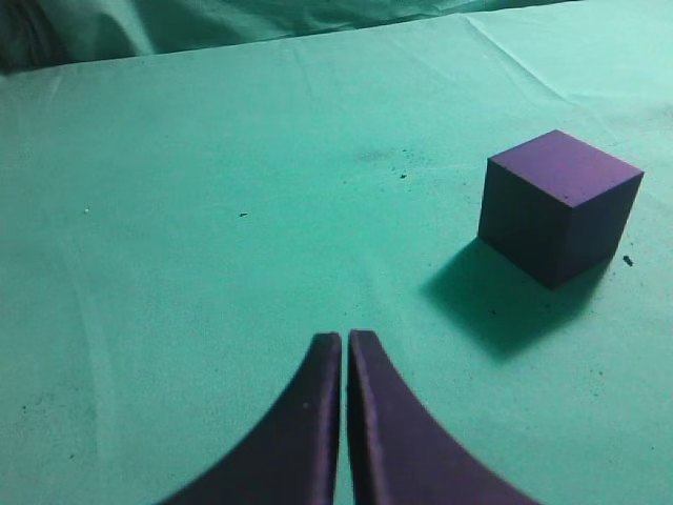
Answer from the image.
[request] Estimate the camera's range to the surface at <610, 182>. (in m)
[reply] ~0.279 meters
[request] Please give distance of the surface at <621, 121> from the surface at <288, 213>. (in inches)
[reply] ~11.6 inches
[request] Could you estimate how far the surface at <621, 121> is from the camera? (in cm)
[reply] ~44.1 centimeters
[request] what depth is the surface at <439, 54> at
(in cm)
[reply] ~57.7 centimeters
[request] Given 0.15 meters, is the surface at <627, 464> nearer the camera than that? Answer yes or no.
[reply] no
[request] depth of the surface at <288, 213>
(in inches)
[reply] ~15.1 inches
